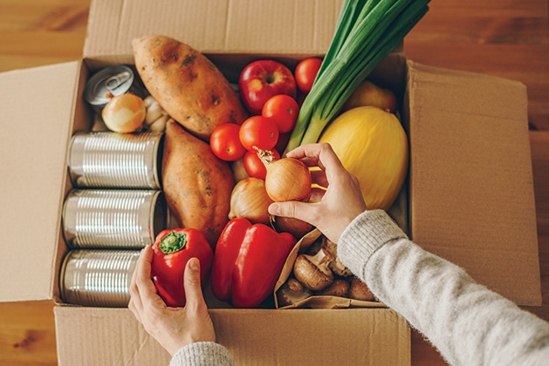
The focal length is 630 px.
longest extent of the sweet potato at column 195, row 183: 6.3 in
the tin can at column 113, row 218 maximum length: 4.8 in
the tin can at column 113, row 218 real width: 2.6 in
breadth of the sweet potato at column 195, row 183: 3.3 in
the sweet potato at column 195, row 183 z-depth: 29.4 in
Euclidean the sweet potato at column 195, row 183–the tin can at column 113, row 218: 4.0 in
